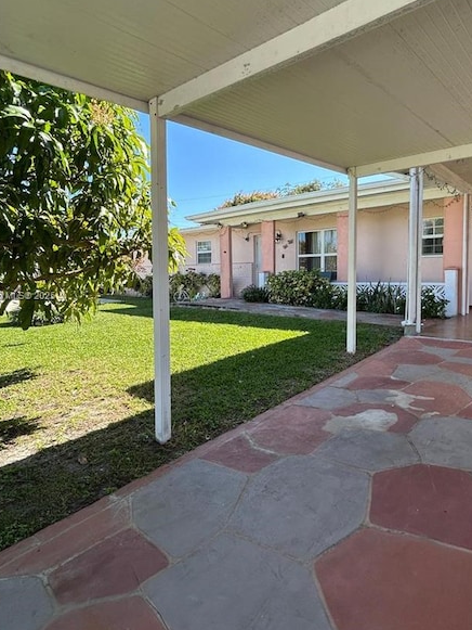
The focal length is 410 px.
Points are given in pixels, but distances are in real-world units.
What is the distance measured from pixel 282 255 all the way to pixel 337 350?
7800mm

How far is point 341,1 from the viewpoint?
204 centimetres

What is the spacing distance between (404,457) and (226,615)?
5.62 feet

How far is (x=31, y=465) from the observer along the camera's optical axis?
310cm

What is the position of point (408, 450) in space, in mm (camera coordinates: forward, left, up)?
(2982, -1263, -977)

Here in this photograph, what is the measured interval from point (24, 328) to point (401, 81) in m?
3.54

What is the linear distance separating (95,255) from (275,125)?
216 centimetres

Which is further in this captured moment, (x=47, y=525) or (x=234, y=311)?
(x=234, y=311)

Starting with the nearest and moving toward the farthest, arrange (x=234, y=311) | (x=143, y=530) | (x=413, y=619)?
(x=413, y=619)
(x=143, y=530)
(x=234, y=311)

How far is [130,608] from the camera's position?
5.82ft

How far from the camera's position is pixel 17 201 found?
2.90 meters

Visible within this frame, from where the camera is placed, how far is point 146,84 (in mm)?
2981

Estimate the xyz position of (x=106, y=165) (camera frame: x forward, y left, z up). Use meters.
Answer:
(3.43, 1.06, 1.25)

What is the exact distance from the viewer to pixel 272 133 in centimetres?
426

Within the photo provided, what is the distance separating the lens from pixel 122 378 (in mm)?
5208

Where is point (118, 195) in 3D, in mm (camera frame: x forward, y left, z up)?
(3666, 1026, 1061)

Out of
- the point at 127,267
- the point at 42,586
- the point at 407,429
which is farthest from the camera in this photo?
the point at 127,267

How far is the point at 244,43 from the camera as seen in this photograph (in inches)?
96.3

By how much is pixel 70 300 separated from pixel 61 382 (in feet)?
4.16

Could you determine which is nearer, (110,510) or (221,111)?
(110,510)

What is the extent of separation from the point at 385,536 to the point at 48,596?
1.58 meters

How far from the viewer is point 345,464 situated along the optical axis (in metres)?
2.84
